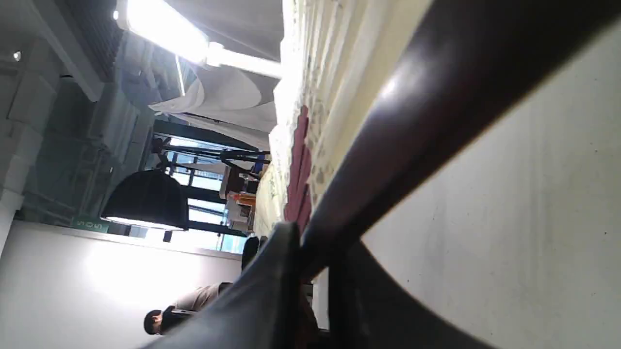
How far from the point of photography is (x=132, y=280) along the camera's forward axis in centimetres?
366.9

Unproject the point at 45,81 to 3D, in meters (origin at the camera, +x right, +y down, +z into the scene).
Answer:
(-2.399, -0.600, 3.953)

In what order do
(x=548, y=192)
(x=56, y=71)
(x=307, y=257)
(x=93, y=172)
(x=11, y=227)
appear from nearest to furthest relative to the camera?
(x=307, y=257), (x=548, y=192), (x=11, y=227), (x=56, y=71), (x=93, y=172)

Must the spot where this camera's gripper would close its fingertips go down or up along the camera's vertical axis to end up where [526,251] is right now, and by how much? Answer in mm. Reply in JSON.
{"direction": "down", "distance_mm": 59}

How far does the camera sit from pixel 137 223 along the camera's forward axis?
3606 millimetres

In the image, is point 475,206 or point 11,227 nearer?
point 475,206

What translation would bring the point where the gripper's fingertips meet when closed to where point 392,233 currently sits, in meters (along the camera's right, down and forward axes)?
(0.125, 0.104, 0.562)

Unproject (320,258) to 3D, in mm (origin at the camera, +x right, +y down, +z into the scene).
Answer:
(2, 24, 95)

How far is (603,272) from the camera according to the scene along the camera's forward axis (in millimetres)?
298

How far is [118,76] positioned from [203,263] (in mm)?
2809

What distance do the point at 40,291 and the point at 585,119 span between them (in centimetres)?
412.2

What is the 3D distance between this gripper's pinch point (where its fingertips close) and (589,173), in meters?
0.289

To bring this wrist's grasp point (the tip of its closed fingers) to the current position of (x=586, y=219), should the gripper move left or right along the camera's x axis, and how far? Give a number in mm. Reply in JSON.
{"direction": "right", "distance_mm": 199}

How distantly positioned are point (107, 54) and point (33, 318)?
101.83 inches

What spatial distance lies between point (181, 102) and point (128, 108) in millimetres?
3221

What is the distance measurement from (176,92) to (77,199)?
1.953m

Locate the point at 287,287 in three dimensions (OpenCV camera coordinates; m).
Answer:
(-0.005, 0.026, 0.081)

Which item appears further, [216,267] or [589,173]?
[216,267]

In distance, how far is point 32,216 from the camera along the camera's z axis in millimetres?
4159

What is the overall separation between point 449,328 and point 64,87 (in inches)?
200.36

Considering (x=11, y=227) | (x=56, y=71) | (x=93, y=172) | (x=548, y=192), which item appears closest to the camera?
(x=548, y=192)

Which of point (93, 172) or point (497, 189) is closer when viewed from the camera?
point (497, 189)

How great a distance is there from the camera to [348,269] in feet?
0.293

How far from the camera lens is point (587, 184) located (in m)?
0.325

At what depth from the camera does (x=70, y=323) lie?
11.315ft

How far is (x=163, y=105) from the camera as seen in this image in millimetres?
2939

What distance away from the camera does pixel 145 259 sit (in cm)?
377.6
